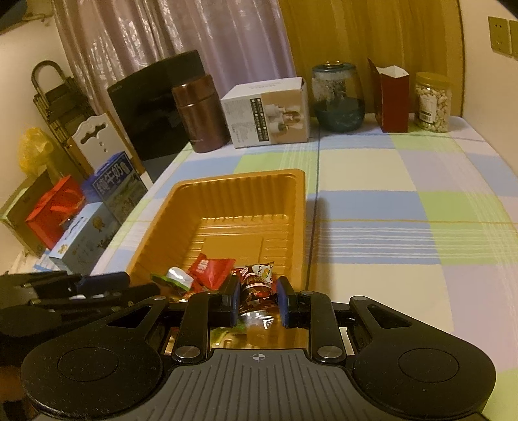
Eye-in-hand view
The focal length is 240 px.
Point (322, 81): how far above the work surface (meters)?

0.13 metres

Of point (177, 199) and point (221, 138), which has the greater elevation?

point (177, 199)

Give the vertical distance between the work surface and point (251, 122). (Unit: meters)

0.06 metres

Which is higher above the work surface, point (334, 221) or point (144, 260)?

point (144, 260)

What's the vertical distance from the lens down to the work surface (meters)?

0.25 metres

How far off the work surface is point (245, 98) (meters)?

0.13 metres

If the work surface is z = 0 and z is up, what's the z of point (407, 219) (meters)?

0.00 metres

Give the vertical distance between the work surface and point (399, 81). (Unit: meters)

0.13 metres

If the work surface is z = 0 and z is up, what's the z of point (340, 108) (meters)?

0.07 metres

